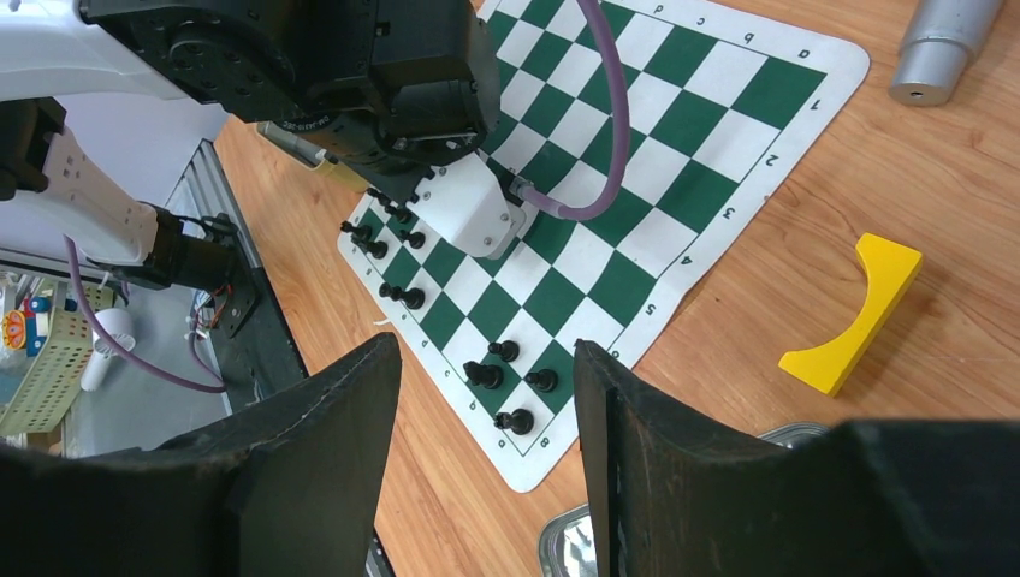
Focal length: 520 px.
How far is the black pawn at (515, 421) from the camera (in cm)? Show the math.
Actual span ≈ 2.7 cm
Opposite edges: (494, 421), (533, 421)
Apparent span = 533 - 494 = 39 px
Depth = focal length × actual span / apparent span = 520 × 2.7 / 39 = 36.0 cm
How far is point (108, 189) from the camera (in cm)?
45.2
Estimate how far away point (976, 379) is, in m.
0.223
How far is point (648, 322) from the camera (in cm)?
31.6
